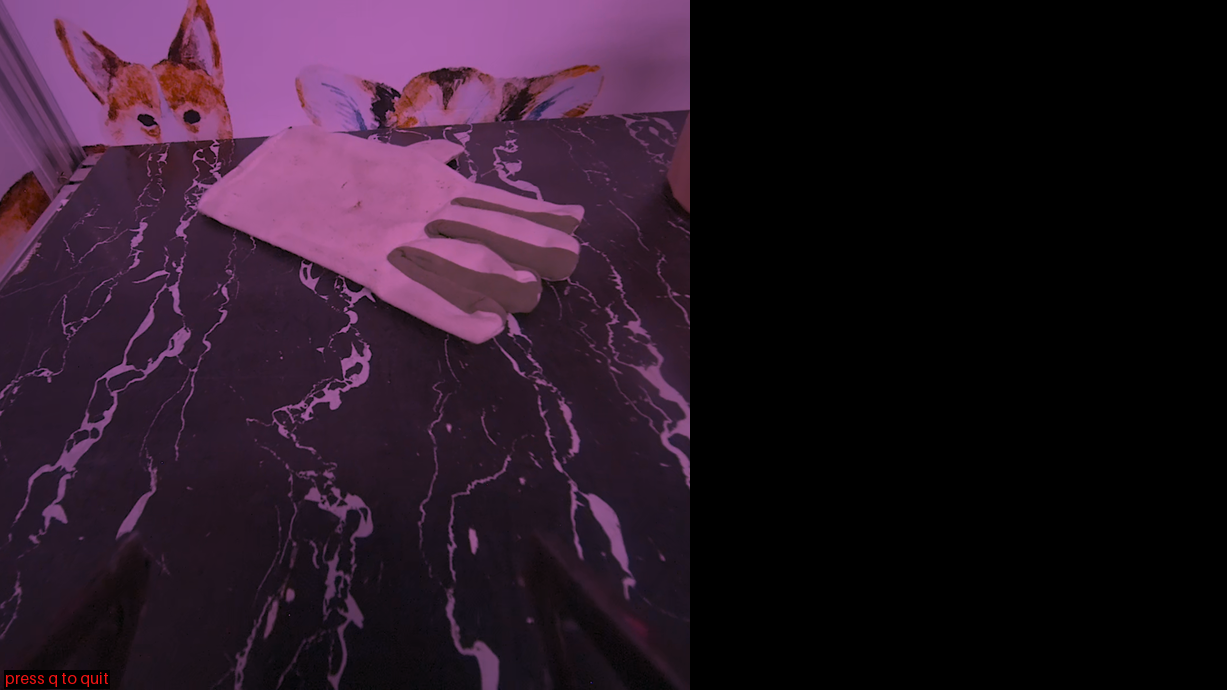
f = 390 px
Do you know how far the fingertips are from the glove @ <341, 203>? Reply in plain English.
I'd put it at 24.6cm.
